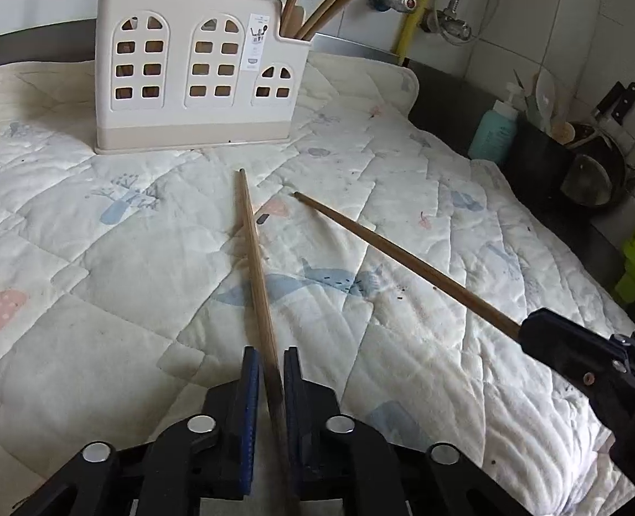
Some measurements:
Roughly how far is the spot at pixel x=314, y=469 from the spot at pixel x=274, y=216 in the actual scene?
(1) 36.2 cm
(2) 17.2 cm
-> (2)
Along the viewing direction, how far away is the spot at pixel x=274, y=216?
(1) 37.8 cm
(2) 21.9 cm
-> (2)
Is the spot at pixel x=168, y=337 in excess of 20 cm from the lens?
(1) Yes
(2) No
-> (2)
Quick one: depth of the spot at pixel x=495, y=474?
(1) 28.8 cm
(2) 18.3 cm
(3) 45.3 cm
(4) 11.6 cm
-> (4)
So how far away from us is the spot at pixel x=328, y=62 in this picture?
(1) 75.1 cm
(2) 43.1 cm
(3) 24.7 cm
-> (2)
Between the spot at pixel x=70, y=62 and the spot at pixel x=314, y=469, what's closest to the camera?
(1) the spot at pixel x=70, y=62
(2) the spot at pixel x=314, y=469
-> (2)
